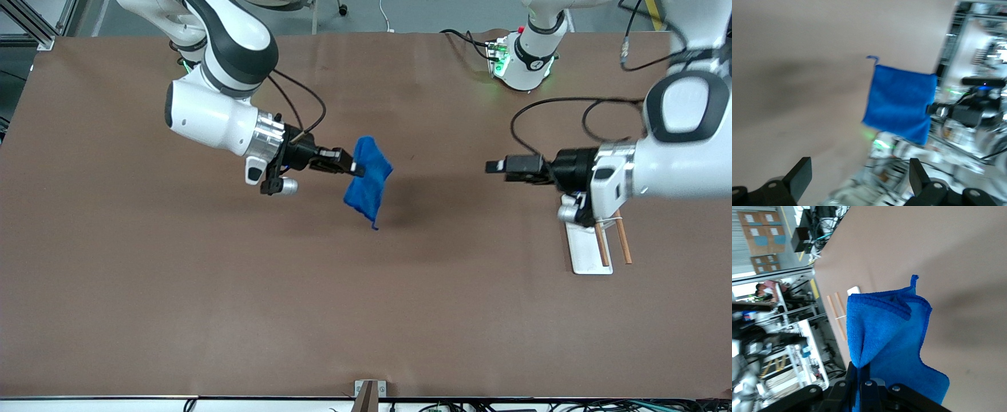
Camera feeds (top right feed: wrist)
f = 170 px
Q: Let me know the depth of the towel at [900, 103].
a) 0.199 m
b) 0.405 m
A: b) 0.405 m
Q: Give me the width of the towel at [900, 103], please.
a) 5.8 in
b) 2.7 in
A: a) 5.8 in
